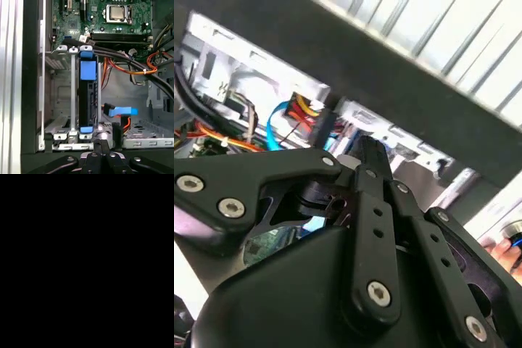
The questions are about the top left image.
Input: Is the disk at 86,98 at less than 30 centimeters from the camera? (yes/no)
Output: Yes
